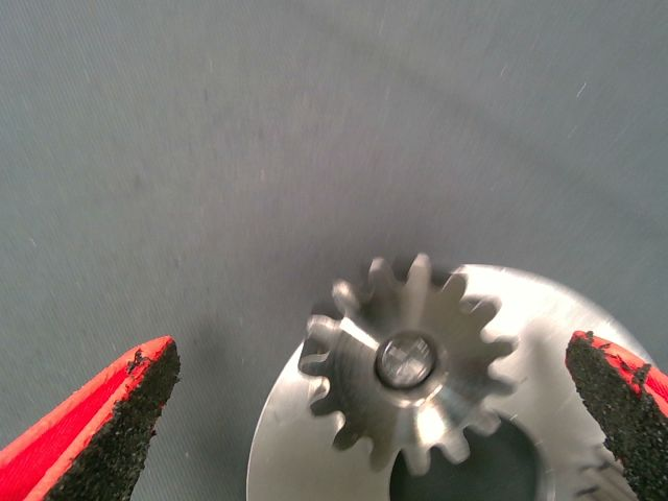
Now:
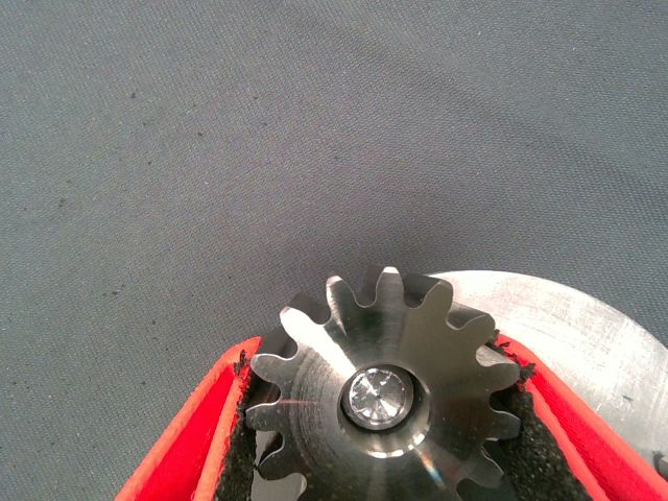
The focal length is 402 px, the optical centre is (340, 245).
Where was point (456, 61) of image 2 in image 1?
[482, 91]
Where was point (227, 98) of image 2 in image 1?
[286, 104]
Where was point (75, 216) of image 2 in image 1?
[148, 193]
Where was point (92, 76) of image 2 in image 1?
[172, 75]
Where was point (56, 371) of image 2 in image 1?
[121, 325]
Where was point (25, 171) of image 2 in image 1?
[108, 151]
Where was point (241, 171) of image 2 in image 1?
[294, 168]
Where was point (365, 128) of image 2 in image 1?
[402, 141]
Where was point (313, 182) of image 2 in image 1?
[354, 182]
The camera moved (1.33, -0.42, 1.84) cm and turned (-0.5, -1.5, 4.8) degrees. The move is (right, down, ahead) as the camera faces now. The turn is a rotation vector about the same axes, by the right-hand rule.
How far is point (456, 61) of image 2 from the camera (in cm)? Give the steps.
In image 1: (482, 91)
Lens distortion: small
With the camera's turn undone = (482, 91) rotated by (0.5, 1.5, -4.8) degrees = (481, 74)
Shift in x = 481 - 456 = 25 px
Pixels from centre = 481 - 340 = 141 px
Depth = (focal length · move right - pixels from centre · move ahead) / shift = (402 · 1.33 - 141 · 1.84) / 25 = (534.66 - 259.44) / 25 = 275.22 / 25 = 11.0 cm
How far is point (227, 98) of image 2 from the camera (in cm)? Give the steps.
In image 1: (286, 104)
Lens distortion: small
With the camera's turn undone = (286, 104) rotated by (0.5, 1.5, -4.8) degrees = (285, 105)
Shift in x = 285 - 227 = 58 px
Pixels from centre = 285 - 340 = -55 px
Depth = (focal length · move right - pixels from centre · move ahead) / shift = (402 · 1.33 - (-55) · 1.84) / 58 = (534.66 - (-101.2)) / 58 = 635.86 / 58 = 11.0 cm
